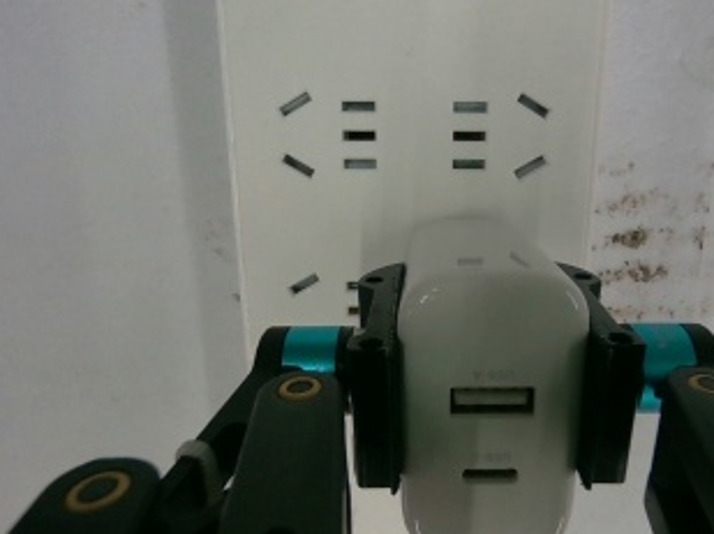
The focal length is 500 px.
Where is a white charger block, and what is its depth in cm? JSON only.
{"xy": [493, 308], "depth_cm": 7.6}
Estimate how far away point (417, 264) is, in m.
0.083
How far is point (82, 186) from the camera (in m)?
0.146
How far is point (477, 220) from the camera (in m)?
0.120
